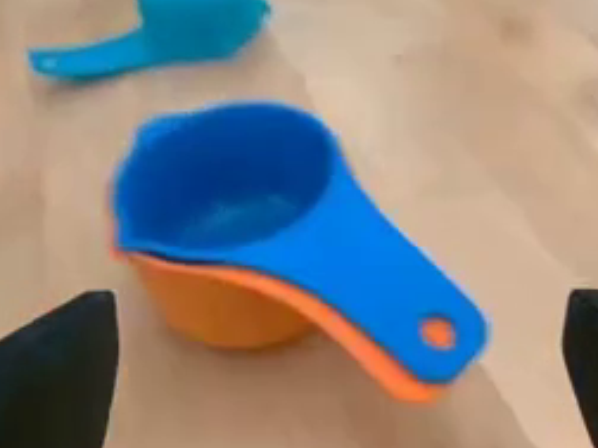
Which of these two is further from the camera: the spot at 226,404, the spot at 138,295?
the spot at 138,295
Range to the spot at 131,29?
460 millimetres
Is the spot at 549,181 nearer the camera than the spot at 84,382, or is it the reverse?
the spot at 84,382
